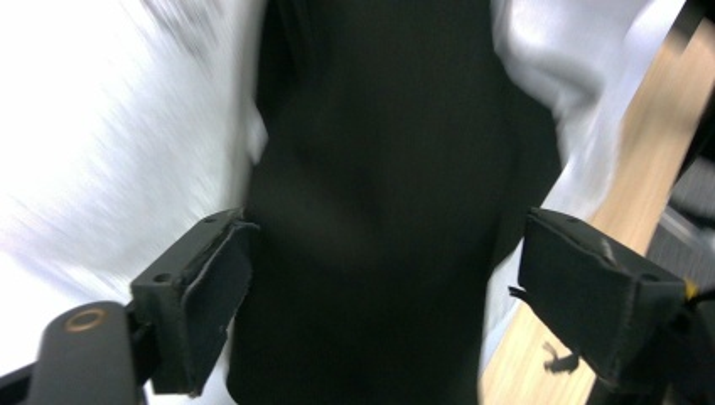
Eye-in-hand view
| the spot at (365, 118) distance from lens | 6.6 in |
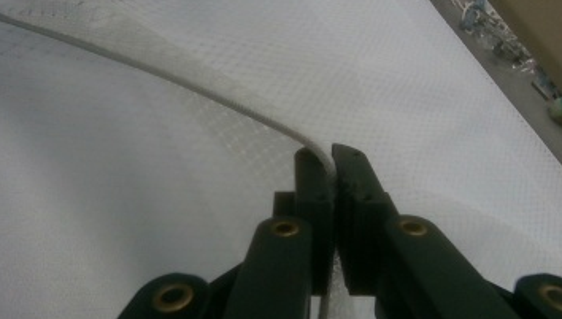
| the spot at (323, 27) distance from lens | 11.5 in |
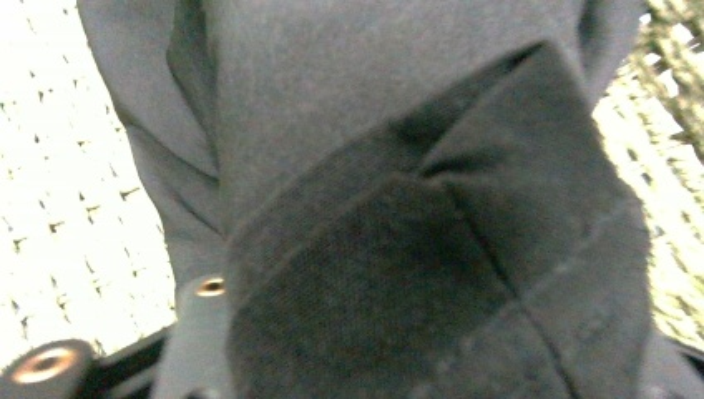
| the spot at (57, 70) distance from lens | 5.0 in |
